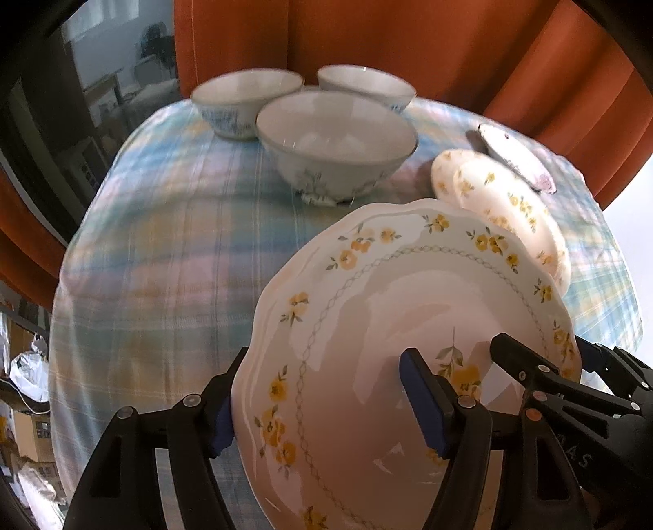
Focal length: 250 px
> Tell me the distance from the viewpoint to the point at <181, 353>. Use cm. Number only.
14.7
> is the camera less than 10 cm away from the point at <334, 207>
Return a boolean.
false
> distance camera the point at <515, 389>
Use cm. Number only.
11.7
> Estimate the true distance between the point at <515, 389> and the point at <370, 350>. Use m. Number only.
0.104
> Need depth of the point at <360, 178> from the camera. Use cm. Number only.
15.0
